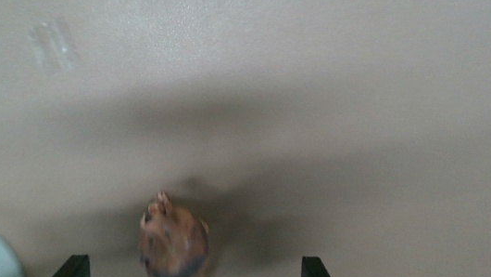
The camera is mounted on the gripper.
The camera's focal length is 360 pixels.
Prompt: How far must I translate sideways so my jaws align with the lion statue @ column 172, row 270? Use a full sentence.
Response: Lining my fingers up with the lion statue @ column 172, row 270 takes a sideways move of 1.1 centimetres left.

